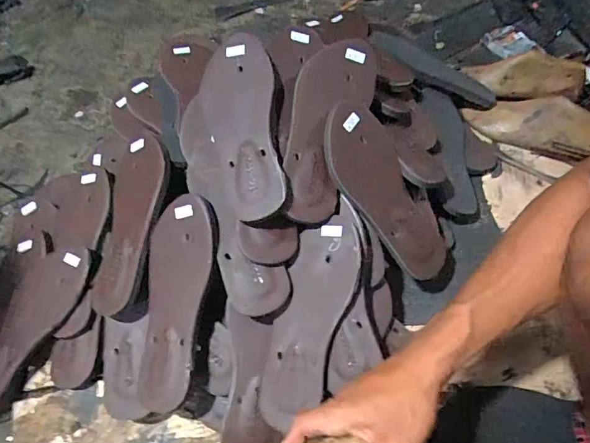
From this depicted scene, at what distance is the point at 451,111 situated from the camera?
0.745 metres

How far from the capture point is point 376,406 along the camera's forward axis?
1.192 ft

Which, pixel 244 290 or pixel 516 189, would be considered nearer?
pixel 244 290

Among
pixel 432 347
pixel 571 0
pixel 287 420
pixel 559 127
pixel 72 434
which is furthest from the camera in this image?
pixel 571 0

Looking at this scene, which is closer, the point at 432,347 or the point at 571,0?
the point at 432,347

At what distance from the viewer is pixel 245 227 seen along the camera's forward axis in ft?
1.668

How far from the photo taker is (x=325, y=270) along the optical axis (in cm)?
51.8

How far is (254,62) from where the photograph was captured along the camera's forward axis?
54.7cm

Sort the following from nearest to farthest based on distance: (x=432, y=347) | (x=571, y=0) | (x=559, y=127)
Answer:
(x=432, y=347), (x=559, y=127), (x=571, y=0)

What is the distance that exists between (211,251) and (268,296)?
0.085 m

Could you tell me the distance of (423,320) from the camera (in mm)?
589

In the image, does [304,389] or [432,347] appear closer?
[432,347]

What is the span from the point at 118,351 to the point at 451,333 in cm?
39.6

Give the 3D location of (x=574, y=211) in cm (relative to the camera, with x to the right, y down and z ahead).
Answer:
(23.7, -0.8, 37.2)

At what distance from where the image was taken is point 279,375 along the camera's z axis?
511 millimetres

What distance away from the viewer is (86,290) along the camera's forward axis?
1.921ft

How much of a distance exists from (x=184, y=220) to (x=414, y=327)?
328 mm

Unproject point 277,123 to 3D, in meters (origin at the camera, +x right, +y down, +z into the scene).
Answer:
(-0.021, -0.117, 0.533)

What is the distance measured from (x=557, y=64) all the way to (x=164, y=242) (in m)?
0.729

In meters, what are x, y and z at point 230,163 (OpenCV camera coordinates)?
(-0.076, -0.068, 0.520)

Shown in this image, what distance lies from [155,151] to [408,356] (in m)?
0.400

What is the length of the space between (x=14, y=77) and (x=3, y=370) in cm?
63.9

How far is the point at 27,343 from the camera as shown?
0.600 metres
